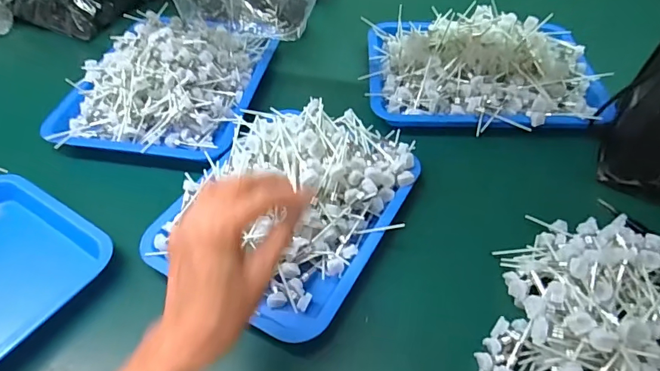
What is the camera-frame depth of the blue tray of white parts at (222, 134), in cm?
65.1
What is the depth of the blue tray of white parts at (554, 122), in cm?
65.2
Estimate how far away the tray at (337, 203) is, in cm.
48.3
